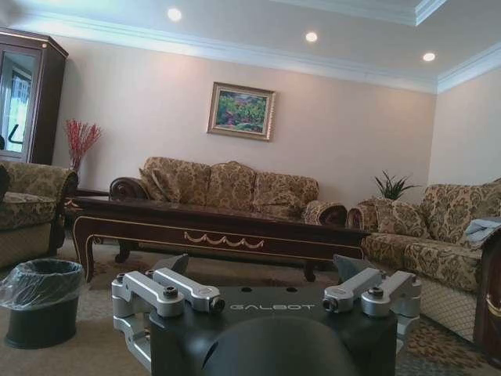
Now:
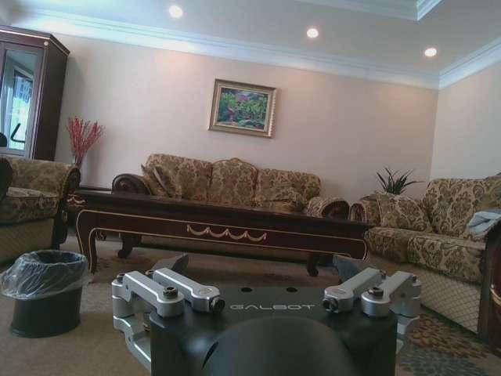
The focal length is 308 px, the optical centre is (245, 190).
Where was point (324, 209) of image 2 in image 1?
[322, 214]
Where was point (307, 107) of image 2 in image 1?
[305, 111]
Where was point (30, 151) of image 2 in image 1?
[28, 154]
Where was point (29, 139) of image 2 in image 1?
[26, 141]
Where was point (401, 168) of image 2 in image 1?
[399, 173]
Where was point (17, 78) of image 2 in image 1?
[15, 80]
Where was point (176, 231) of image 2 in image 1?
[174, 238]
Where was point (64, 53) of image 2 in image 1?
[63, 55]
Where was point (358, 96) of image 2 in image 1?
[356, 100]
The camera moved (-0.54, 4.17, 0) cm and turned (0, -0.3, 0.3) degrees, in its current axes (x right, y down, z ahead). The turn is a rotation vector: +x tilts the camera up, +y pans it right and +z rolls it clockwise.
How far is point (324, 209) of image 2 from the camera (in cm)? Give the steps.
Same point in image 1: (322, 214)
Lens distortion: small
With the camera's turn undone = (322, 214) rotated by (0, 0.3, -0.3) degrees = (324, 214)
Shift in y = 214 − 209 = 5 px, too small to triangulate
Depth ≈ 296.5 cm
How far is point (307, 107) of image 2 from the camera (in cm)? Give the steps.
Same point in image 1: (305, 111)
Lens distortion: small
With the camera's turn undone = (305, 111) rotated by (0, 0.3, -0.3) degrees = (306, 111)
Shift in y = 111 − 107 = 4 px, too small to triangulate
Depth ≈ 394.7 cm
